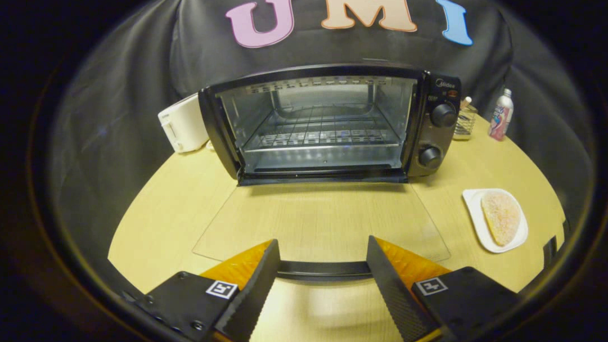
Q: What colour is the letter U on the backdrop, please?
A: Pinkish purple
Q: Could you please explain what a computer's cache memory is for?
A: Cache memory keeps frequently used data close to the processor so that it can be accessed more quickly.
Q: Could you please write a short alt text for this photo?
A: A robot gripper faces a toaster oven on a light wooden table, with a dark cloth backdrop behind it.
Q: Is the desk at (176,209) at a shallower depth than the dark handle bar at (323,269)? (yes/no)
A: no
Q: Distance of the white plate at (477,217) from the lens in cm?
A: 18.4 centimeters
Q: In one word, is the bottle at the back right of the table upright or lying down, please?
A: Upright
